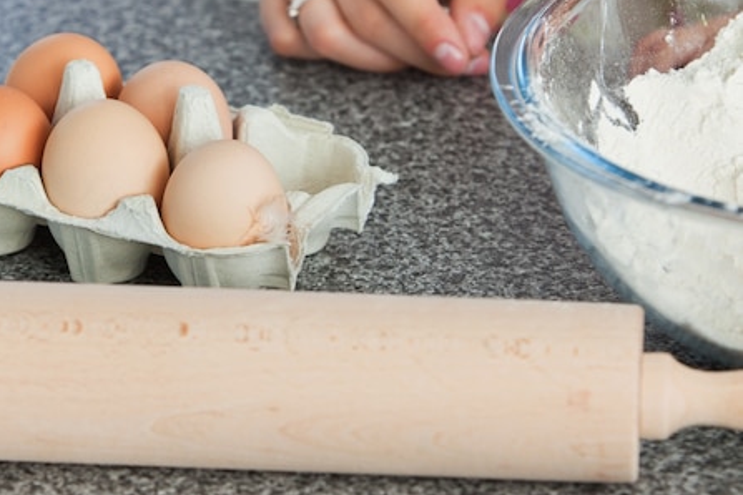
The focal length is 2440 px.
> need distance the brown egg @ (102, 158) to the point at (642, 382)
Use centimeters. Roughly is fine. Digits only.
21
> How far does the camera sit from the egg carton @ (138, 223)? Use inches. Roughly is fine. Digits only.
34
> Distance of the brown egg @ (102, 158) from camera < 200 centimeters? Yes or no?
yes
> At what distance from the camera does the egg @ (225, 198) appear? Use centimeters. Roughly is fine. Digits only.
85
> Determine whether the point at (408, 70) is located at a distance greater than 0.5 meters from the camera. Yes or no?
yes
